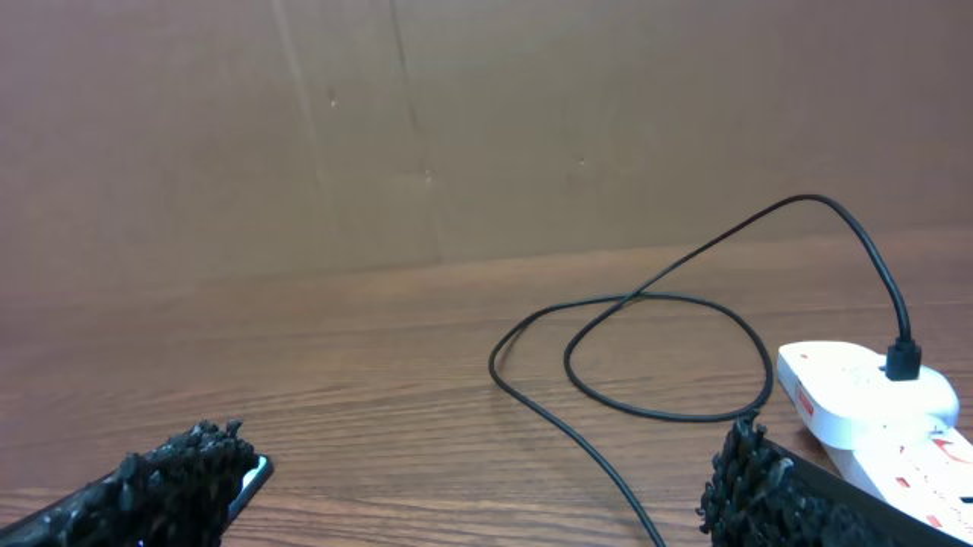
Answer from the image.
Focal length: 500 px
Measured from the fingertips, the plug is 27.9 centimetres away.
